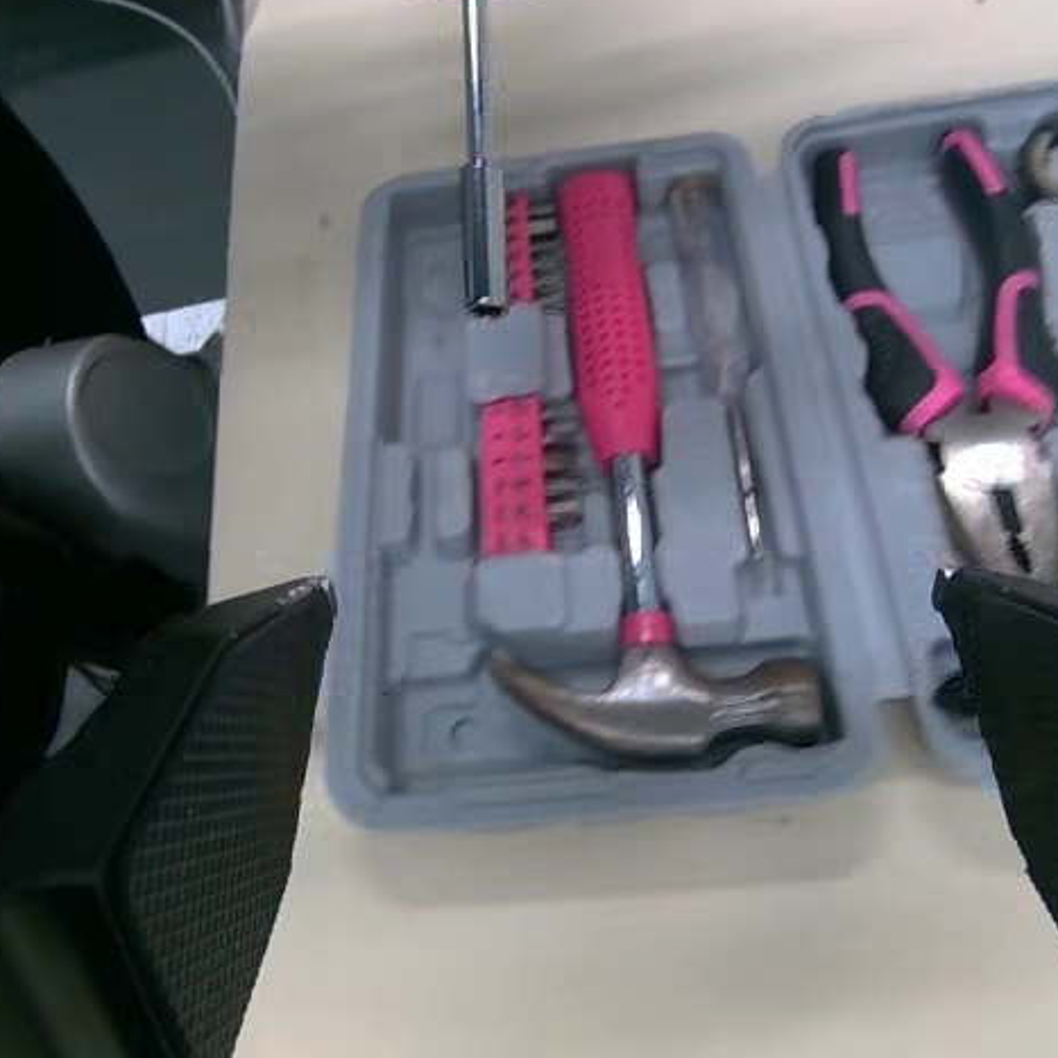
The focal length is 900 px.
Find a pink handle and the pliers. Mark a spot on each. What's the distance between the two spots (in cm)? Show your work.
Pink handle: pixel (619, 388), depth ≈ 23.3 cm
Pliers: pixel (995, 470), depth ≈ 20.9 cm
Offset in the image plane ≈ 9.0 cm
Depth offset = 23.3 - 20.9 = 2.4 cm
Total distance = √(offset in the image plane² + depth offset²) = √(9.0² + 2.4²) = 9.3 cm
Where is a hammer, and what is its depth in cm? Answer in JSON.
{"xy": [664, 712], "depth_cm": 19.4}
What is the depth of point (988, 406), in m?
0.22
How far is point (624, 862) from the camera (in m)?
0.20
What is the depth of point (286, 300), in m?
0.30
